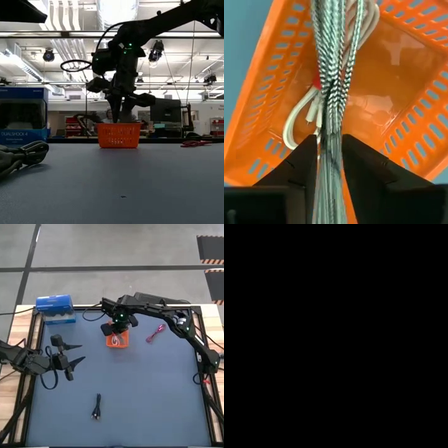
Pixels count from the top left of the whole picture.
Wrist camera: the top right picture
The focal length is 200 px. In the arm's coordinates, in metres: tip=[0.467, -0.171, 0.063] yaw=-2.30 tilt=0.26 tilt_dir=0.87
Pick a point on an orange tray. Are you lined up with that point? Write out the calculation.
Orange tray: at (415, 81)
Spot straight below the gripper: (333, 145)
Gap right in the image ≈ 0.047 m
Gap up in the image ≈ 0.024 m
Image right, in the arm's axes = (cos(yaw), sin(yaw)) = (cos(-2.30), sin(-2.30)) = (-0.666, -0.746)
Image up, in the arm's axes = (-sin(yaw), cos(yaw)) = (0.746, -0.666)
Move = gap right · image right + gap up · image up = 0.047 · (-0.666, -0.746) + 0.024 · (0.746, -0.666) = (-0.013, -0.051) m
Goal = tip + move = (0.467, -0.171) + (-0.013, -0.051) = (0.454, -0.222) m
Distance to move = √((-0.013)² + (-0.051)²) = 0.053 m
Lined up (within 0.02 m)? 0.053 ≥ 0.02, so no
